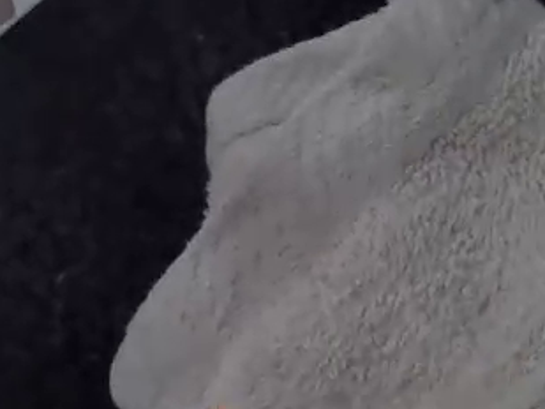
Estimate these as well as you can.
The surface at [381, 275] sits 142 mm from the camera.
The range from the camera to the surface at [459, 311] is 135 mm.
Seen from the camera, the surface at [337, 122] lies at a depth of 150 mm.
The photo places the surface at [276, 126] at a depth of 158 mm.
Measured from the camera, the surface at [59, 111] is 341 mm away.
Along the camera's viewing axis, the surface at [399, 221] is 144 mm out.
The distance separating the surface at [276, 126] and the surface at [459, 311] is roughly 44 mm.
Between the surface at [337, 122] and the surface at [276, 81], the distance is 18 mm.
